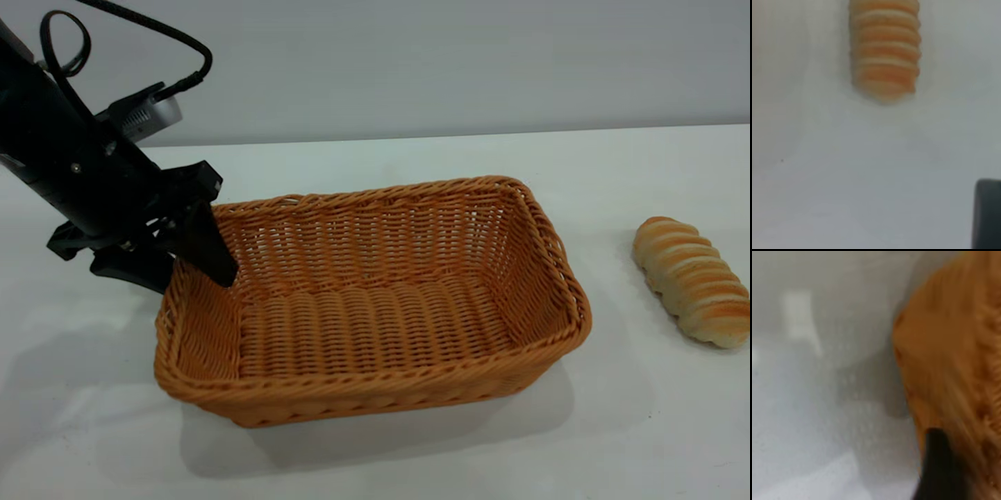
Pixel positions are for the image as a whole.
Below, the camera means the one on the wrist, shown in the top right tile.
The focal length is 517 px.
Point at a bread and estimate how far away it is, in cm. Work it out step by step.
Position in the image: (884, 24)
Opposite edges: (849, 28), (919, 25)
Span in the image = √((919 - 849)² + (28 - 25)²) = 70 px
Actual span ≈ 6.2 cm
Depth = focal length · actual span / span in the image = 517 · 6.2 / 70 = 45.8 cm
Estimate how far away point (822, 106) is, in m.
0.454
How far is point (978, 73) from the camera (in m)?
0.485
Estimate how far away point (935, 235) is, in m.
0.423
